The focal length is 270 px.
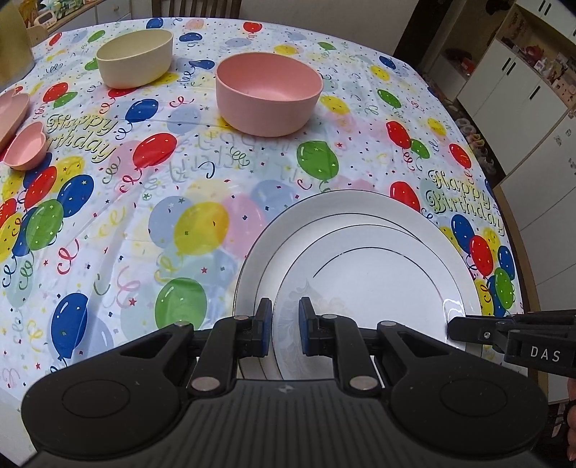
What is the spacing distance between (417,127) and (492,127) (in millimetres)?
2006

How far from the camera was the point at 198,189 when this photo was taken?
0.217 meters

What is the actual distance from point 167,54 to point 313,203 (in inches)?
11.13

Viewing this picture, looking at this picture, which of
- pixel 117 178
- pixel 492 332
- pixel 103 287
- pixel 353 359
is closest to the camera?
pixel 353 359

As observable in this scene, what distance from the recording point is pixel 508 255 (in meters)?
0.265

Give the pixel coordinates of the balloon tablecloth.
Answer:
[151, 223]

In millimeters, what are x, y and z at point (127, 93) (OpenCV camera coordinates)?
(-197, -183, 259)

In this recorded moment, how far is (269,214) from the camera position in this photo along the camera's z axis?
220 mm

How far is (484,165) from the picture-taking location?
1641 millimetres

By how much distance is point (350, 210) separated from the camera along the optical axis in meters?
0.198

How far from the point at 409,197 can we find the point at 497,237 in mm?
154

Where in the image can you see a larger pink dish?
(13,112)

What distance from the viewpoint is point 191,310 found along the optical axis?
172 millimetres

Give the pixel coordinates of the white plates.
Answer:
(360,259)

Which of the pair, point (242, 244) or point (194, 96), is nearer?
point (242, 244)

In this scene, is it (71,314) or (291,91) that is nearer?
(71,314)

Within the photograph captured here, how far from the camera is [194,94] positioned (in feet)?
0.903

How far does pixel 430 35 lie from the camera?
192.6 centimetres

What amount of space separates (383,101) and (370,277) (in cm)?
30.0

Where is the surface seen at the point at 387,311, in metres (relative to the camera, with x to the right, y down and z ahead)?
(0.074, 0.052, 0.180)
